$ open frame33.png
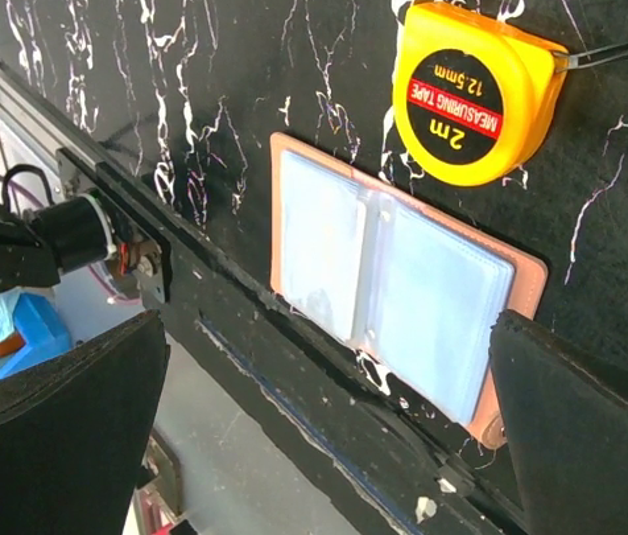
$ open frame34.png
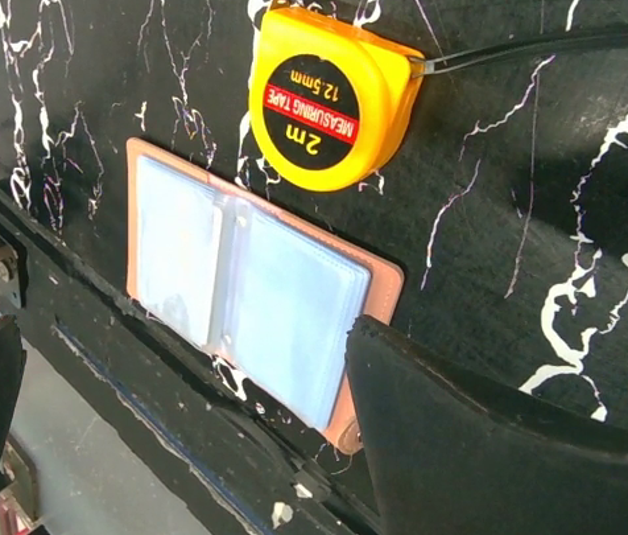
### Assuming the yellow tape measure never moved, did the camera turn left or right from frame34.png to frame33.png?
left

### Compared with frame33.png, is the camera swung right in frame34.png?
yes

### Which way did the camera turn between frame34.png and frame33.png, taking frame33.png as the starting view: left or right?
right

